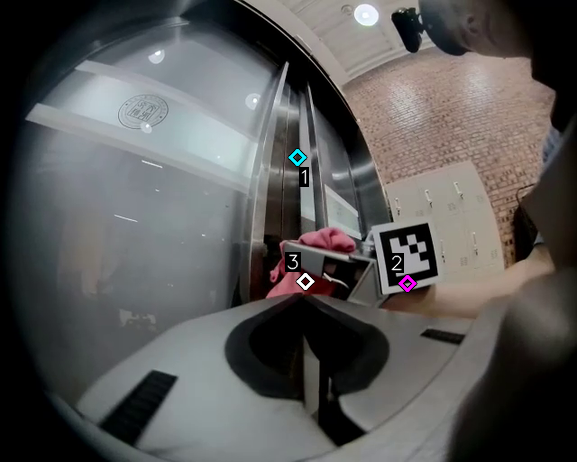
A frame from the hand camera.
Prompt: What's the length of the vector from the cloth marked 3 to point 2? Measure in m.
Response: That's roughly 0.120 metres.

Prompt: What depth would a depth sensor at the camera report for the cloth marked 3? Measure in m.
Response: Close to 0.176 metres.

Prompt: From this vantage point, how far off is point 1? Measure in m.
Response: About 0.535 metres.

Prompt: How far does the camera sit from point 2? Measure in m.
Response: Close to 0.096 metres.

